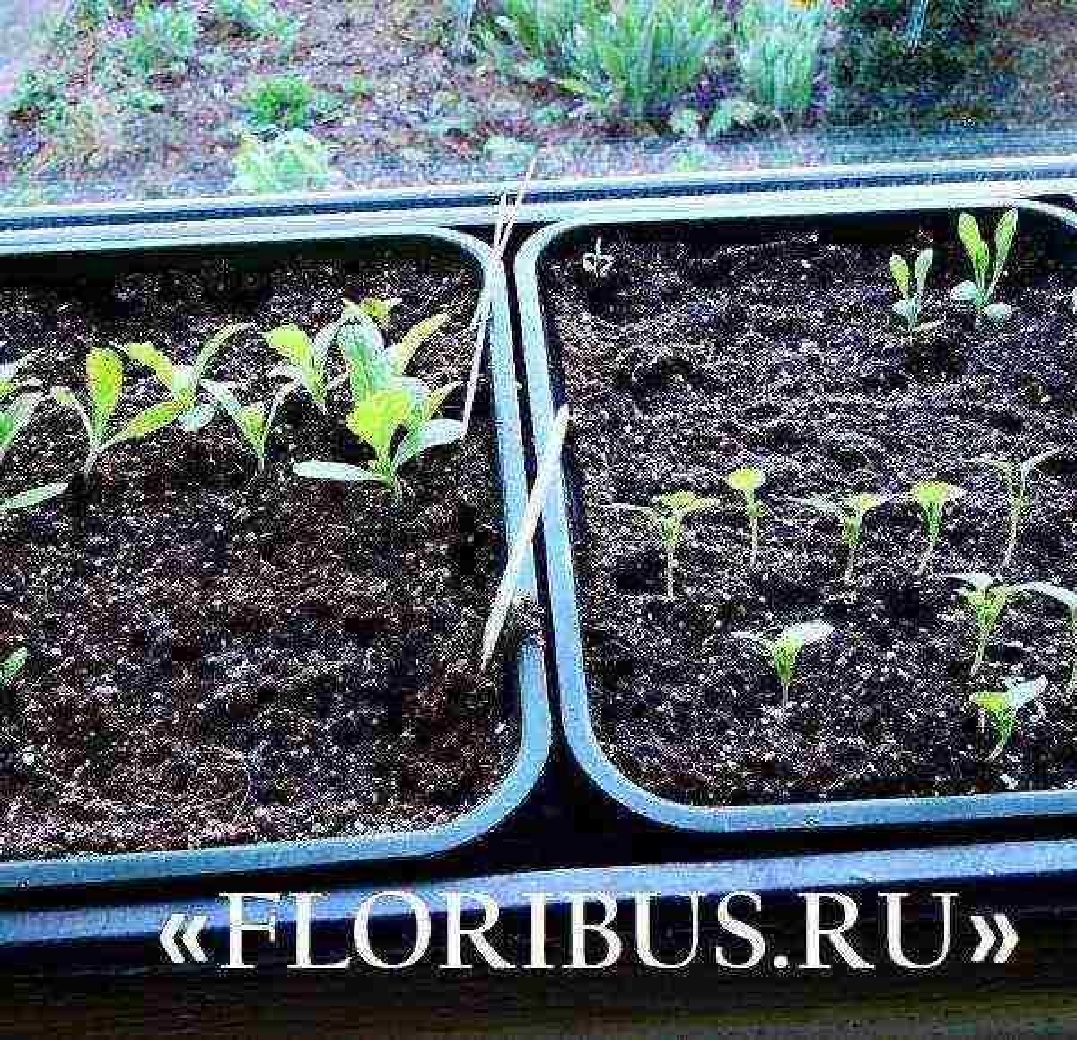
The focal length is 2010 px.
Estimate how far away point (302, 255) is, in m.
0.636
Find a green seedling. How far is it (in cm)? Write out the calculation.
Pixel: (392, 433)
Edge pixels: (313, 478), (458, 385)
Span in the image = sqrt((458 - 313)**2 + (478 - 385)**2) = 172 px
True span ~ 4.8 cm
Distance = focal length * true span / span in the image = 2010 * 4.8 / 172 = 56.1 cm
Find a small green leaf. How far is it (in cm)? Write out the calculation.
Pixel: (334, 471)
Edge pixels: (293, 466), (383, 478)
Span in the image = sqrt((383 - 293)**2 + (478 - 466)**2) = 91 px
True span ~ 2.5 cm
Distance = focal length * true span / span in the image = 2010 * 2.5 / 91 = 55.2 cm
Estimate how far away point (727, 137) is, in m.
0.681
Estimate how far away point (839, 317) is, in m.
0.636
